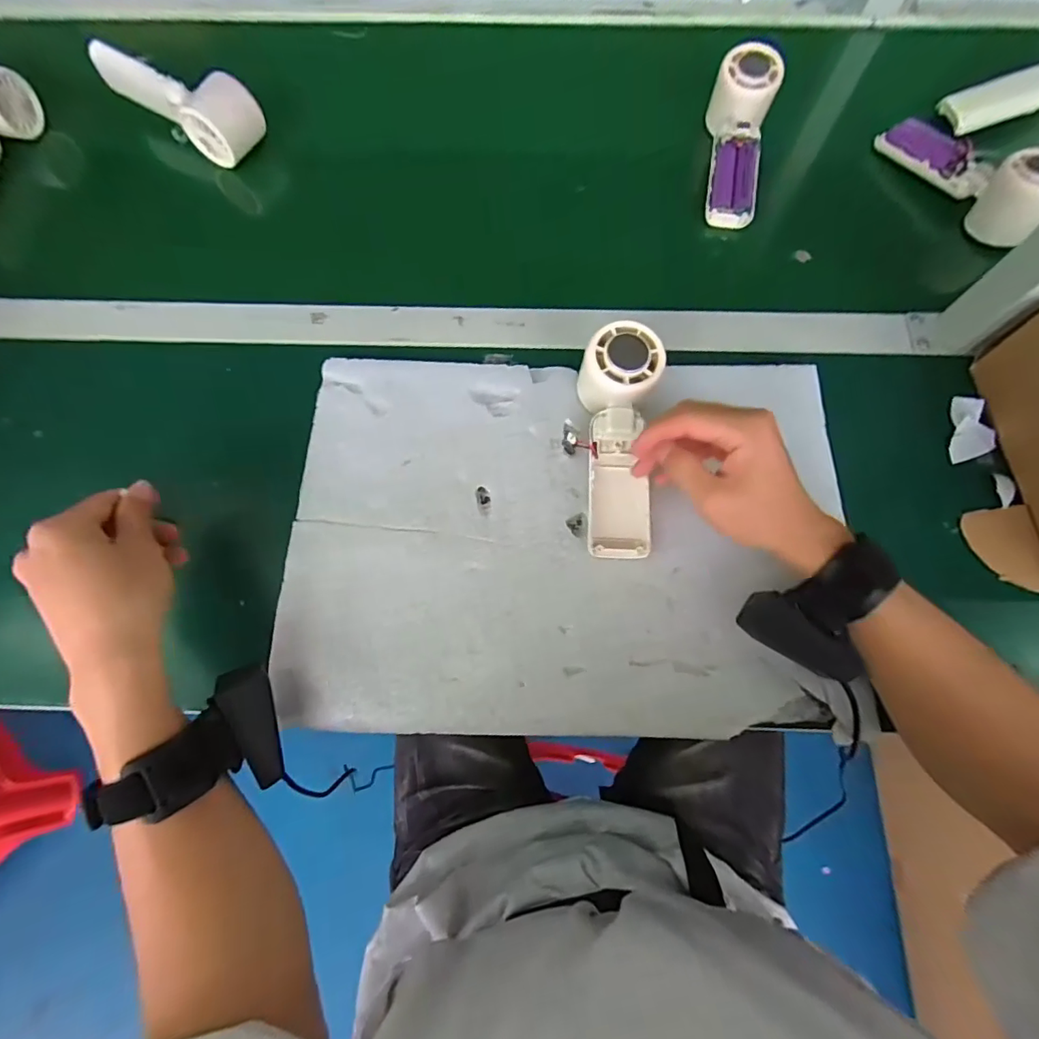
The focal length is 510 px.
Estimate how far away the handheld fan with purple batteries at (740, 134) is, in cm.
48.5
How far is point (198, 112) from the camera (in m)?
0.474
